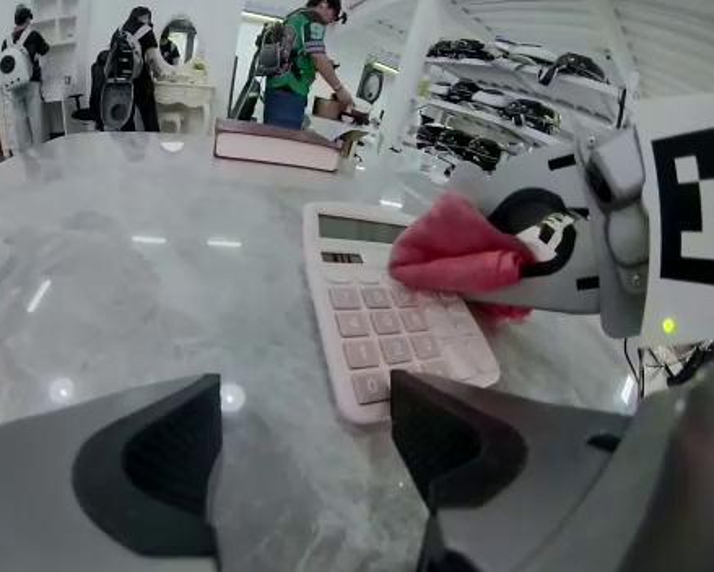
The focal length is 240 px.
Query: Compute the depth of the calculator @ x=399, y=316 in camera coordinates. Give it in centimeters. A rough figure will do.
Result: Its depth is about 15 centimeters.
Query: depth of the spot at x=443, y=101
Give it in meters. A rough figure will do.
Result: That's 1.85 meters.
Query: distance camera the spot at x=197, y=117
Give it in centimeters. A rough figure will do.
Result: Depth: 201 centimeters.
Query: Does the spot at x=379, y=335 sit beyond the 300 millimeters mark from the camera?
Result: no
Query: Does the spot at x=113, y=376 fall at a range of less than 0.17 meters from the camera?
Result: yes
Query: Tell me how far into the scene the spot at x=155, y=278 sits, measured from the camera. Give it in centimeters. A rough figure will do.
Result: It's 13 centimeters away.
